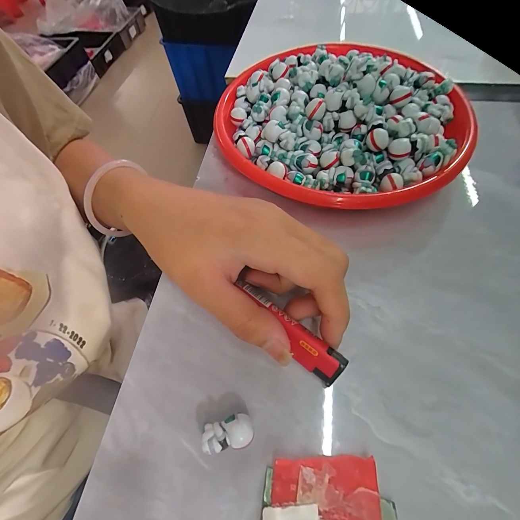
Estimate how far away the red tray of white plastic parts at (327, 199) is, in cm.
21.0
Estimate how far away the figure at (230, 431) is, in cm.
12.9
